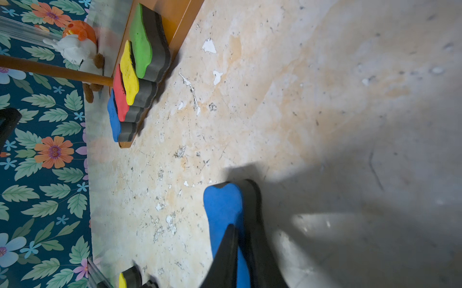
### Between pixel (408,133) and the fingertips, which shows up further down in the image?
the fingertips

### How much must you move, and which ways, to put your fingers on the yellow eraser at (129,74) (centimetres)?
12.4 left, 6.9 up, 12.9 forward

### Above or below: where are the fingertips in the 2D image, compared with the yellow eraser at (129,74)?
below

